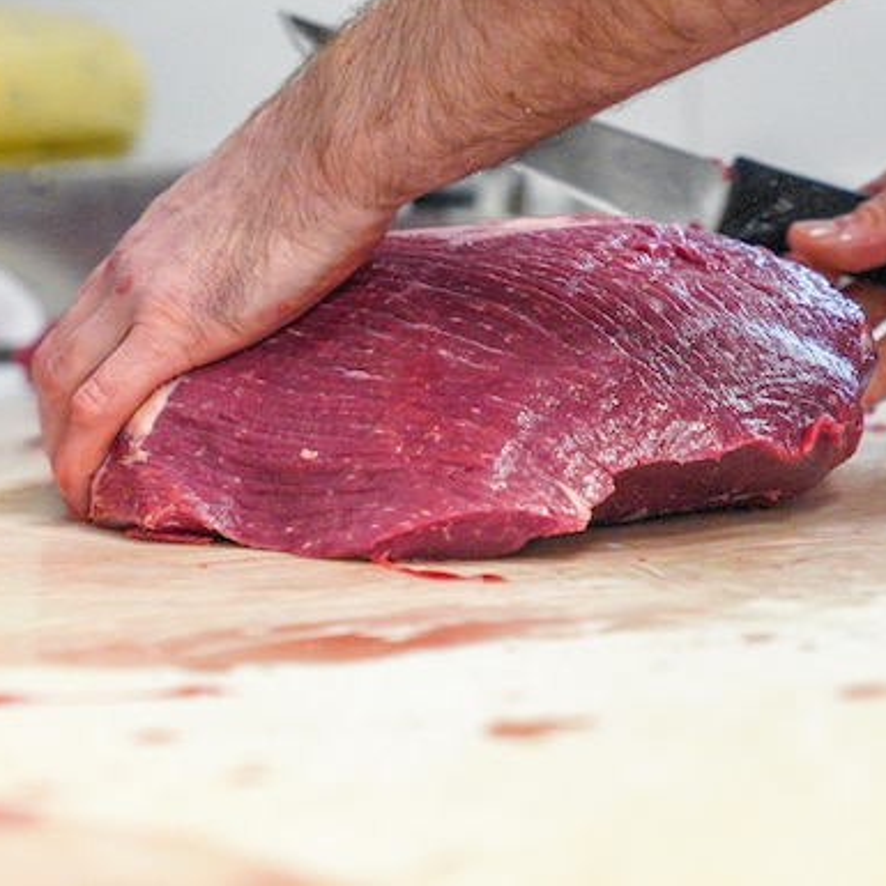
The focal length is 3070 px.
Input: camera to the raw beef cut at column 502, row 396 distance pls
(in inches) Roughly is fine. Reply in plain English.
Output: The distance between the lens and the raw beef cut at column 502, row 396 is 38 inches.
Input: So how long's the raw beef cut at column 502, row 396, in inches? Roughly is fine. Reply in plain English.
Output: A ruler laid along the raw beef cut at column 502, row 396 would read about 10 inches.
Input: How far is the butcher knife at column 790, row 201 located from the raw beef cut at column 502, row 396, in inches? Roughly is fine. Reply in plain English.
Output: The actual distance between the butcher knife at column 790, row 201 and the raw beef cut at column 502, row 396 is close to 8 inches.
